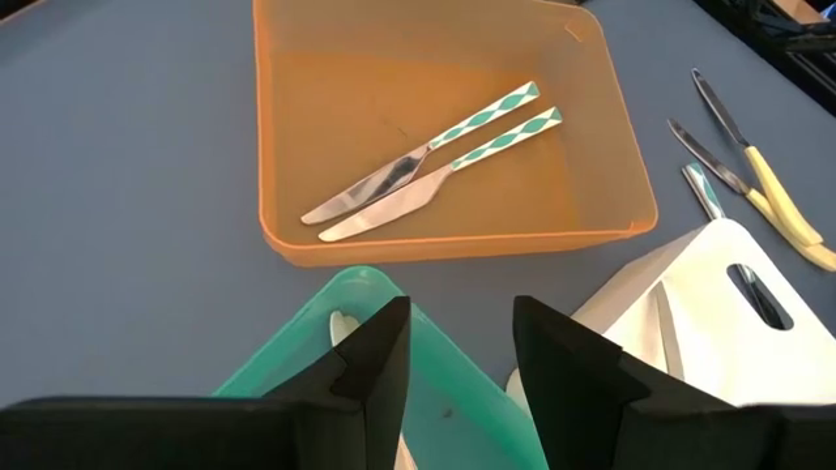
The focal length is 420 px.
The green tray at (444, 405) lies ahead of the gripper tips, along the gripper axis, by 117 mm.
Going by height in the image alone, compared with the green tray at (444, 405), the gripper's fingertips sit higher.
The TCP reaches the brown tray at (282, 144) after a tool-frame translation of 107 mm left, 17 mm up and 201 mm forward.
